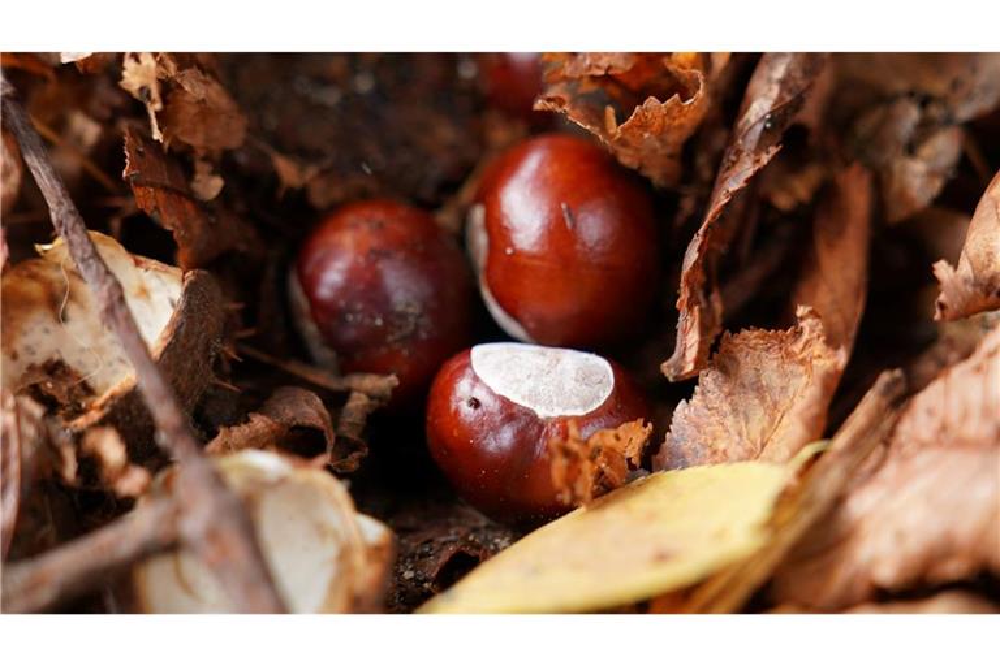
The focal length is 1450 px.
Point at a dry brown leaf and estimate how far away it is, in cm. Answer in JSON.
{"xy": [735, 173], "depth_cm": 21.7}
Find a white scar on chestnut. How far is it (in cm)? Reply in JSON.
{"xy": [544, 377], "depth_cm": 21.3}
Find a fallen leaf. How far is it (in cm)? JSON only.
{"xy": [628, 543], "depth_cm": 18.2}
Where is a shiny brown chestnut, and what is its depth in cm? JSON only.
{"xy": [518, 420], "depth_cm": 20.7}
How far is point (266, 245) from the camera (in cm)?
23.9
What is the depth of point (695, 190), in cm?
23.0
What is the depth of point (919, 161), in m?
0.235
